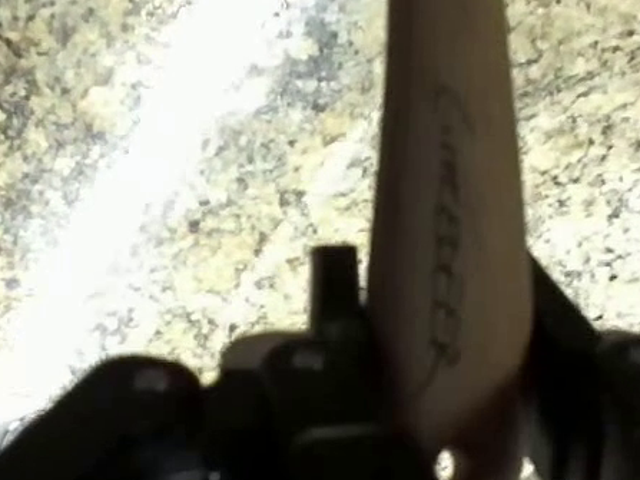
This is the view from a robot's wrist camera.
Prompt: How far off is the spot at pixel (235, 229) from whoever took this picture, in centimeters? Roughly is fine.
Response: Maybe 55 centimeters.

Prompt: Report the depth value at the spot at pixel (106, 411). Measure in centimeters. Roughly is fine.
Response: Somewhere near 11 centimeters.

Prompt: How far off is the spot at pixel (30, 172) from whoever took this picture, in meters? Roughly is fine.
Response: Estimated at 0.49 meters.

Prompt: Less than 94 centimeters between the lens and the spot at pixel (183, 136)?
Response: yes

